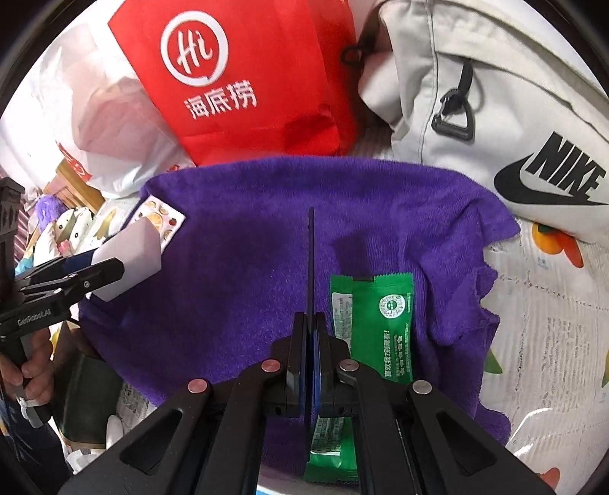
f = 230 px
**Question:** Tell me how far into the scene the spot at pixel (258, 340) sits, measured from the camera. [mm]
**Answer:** It's about 150 mm away.

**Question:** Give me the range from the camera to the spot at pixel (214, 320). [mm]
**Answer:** About 165 mm from the camera.

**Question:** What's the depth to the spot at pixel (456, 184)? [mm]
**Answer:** The camera is 138 mm from the spot at pixel (456, 184).

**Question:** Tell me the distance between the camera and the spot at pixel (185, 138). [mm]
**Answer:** Around 245 mm.

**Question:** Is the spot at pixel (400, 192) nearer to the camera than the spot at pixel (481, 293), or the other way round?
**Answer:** the spot at pixel (481, 293)

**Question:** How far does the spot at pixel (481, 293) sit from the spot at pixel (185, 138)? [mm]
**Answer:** I'd say 342 mm.

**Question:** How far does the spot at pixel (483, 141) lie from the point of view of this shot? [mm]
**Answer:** Roughly 118 mm.

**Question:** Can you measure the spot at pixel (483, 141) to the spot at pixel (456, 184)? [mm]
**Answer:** ~41 mm

